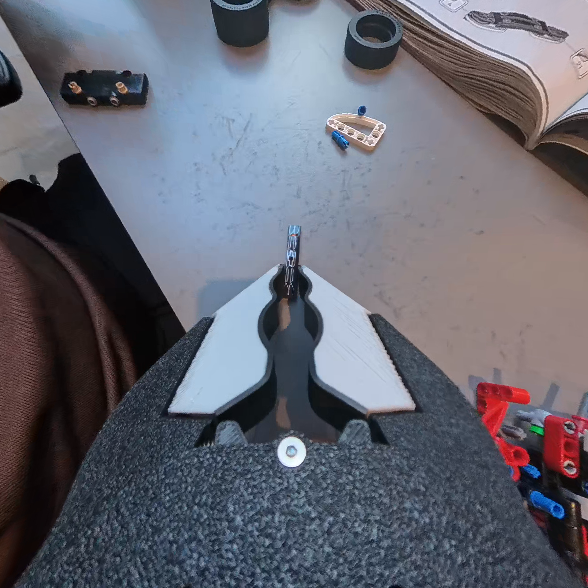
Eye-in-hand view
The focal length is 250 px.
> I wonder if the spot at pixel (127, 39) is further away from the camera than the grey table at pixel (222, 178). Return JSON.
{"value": true}
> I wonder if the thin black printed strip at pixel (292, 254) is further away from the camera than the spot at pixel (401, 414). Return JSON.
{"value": true}
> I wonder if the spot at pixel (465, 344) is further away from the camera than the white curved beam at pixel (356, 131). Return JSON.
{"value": false}
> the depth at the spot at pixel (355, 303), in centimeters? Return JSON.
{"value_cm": 10.3}
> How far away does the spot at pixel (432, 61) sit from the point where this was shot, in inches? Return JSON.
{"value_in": 7.5}
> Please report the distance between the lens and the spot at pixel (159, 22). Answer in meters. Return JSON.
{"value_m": 0.205}
